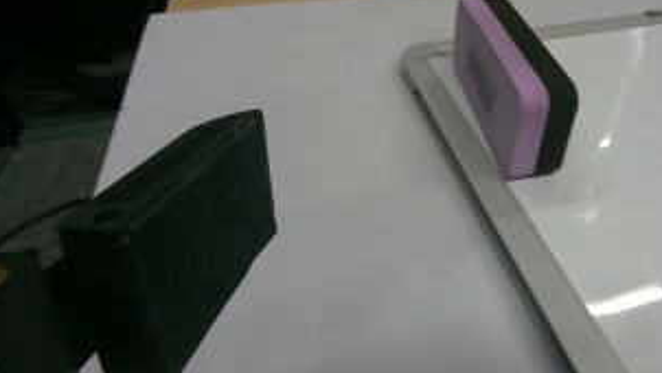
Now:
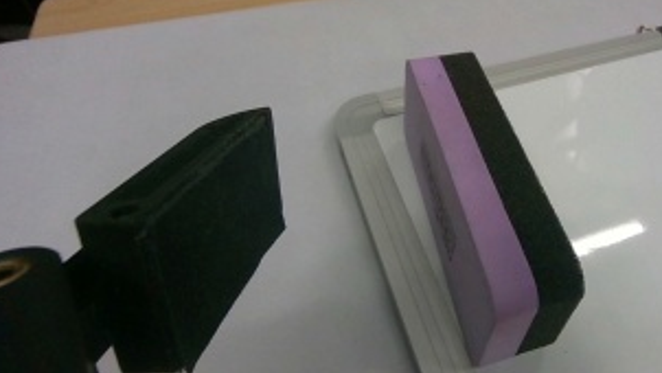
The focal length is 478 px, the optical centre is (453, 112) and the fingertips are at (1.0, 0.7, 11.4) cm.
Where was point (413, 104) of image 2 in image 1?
[462, 25]
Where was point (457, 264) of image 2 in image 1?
[494, 112]
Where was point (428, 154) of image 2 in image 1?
[475, 54]
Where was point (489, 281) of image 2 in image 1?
[520, 92]
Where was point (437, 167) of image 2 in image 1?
[482, 57]
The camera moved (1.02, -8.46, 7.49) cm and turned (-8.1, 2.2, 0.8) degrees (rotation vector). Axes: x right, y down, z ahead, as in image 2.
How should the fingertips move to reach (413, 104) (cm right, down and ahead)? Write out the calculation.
Match in image 1: (462, 25)
Lens distortion: small
With the camera's turn undone = (462, 25) rotated by (8.1, -2.2, -0.8) degrees = (442, -47)
Disparity in y = -47 - 104 = -151 px
Pixels from centre = -47 - 112 = -159 px
Depth = (focal length * move down - pixels from centre * move ahead) / disparity = (478 * (-8.46) - (-159) * 7.49) / (-151) = (-4043.88 - (-1190.91)) / (-151) = -2852.97 / (-151) = 18.9 cm
Right of the camera = (x - centre x) * depth / focal length = (413 - 453) * 18.9 / 478 = -1.6 cm
Down from the camera = (y - centre y) * depth / focal length = (104 - 112) * 18.9 / 478 = -0.3 cm
From the fingertips = (right, down, depth) - fingertips = (-1.6, -0.3, 18.9) - (1.0, 0.7, 11.4) = (-2.6, -1.0, 7.5) cm
Would the fingertips close on that exact spot? no
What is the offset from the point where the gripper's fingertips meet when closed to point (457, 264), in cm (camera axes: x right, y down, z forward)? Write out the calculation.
Match in image 1: (494, 112)
Lens distortion: small
With the camera's turn undone = (494, 112) rotated by (8.1, -2.2, -0.8) degrees = (475, 44)
Disparity in y = 44 - 264 = -220 px
Pixels from centre = 44 - 112 = -68 px
Depth = (focal length * move down - pixels from centre * move ahead) / disparity = (478 * (-8.46) - (-68) * 7.49) / (-220) = (-4043.88 - (-509.32)) / (-220) = -3534.56 / (-220) = 16.1 cm
Right of the camera = (x - centre x) * depth / focal length = (457 - 453) * 16.1 / 478 = 0.1 cm
Down from the camera = (y - centre y) * depth / focal length = (264 - 112) * 16.1 / 478 = 5.1 cm
From the fingertips = (right, down, depth) - fingertips = (0.1, 5.1, 16.1) - (1.0, 0.7, 11.4) = (-0.9, 4.4, 4.7) cm
Would the fingertips close on that exact spot? no
